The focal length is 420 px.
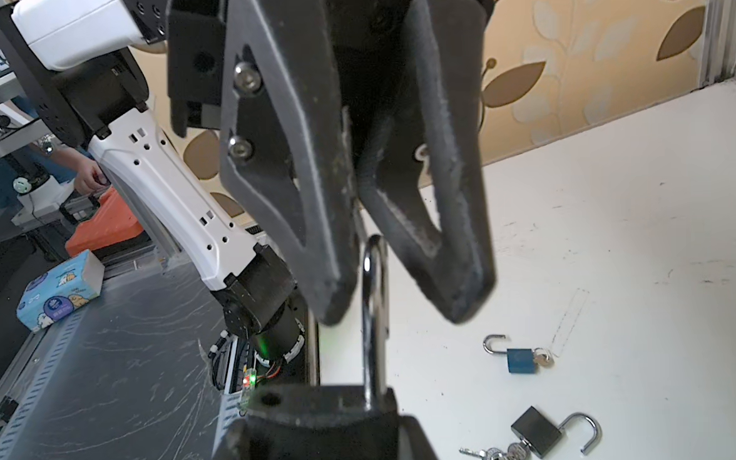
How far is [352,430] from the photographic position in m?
0.089

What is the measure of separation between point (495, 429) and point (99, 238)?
0.844 m

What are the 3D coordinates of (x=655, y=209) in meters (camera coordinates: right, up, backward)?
(0.357, 0.026, -0.569)

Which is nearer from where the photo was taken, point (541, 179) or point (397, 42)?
point (397, 42)

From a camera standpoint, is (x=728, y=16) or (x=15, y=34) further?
(x=728, y=16)

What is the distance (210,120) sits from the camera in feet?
0.465

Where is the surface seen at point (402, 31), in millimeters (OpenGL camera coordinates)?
(10, 55, -122)

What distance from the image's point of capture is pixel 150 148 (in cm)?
41.0

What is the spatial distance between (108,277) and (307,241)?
0.913 m

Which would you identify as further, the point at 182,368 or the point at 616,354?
the point at 182,368

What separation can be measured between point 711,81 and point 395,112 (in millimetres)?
871

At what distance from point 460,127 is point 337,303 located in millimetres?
48

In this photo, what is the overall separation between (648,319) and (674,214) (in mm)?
161

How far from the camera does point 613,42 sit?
28.52 inches

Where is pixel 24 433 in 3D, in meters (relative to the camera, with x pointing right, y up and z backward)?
(-0.505, -0.279, -0.587)

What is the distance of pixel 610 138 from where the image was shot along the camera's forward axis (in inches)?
27.39

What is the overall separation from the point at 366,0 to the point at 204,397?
1.787 feet

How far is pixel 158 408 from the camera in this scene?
550 millimetres

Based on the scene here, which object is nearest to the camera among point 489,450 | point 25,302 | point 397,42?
point 397,42

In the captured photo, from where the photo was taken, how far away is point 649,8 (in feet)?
2.301

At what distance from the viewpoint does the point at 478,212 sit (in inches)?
3.64

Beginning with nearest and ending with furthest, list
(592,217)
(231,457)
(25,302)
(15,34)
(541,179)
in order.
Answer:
(231,457), (15,34), (592,217), (541,179), (25,302)

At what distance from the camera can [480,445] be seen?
1.386 feet
